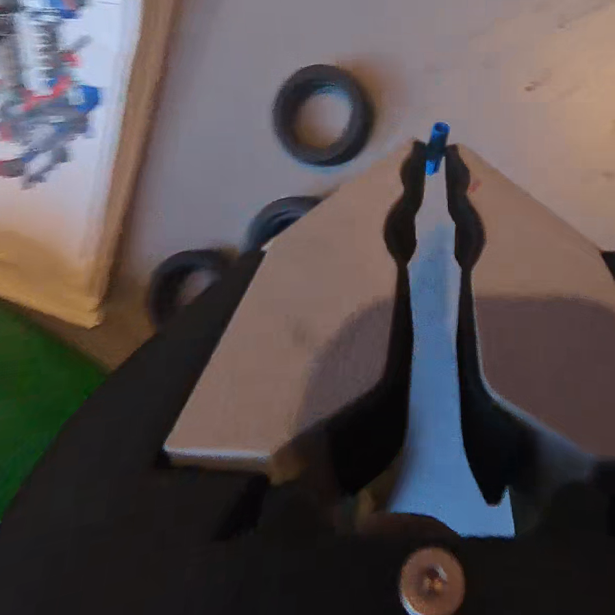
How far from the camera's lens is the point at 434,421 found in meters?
0.24

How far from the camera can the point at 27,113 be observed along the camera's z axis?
11.39 inches

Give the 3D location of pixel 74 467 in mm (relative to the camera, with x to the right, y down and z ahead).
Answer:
(-24, 16, 76)

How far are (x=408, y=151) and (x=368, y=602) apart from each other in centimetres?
8.9

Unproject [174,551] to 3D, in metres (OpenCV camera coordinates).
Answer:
(-0.011, 0.023, 0.066)

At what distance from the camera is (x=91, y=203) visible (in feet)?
0.92

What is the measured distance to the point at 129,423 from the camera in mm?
79

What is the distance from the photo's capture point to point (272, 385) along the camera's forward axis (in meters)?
0.08

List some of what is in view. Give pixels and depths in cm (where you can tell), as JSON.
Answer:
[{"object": "small blue pin", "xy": [436, 145]}, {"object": "tyres", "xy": [323, 114], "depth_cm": 23.9}]

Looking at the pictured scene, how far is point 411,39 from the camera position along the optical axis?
217mm

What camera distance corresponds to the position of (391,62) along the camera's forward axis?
22.2 centimetres

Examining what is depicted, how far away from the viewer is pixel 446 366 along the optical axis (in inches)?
9.09
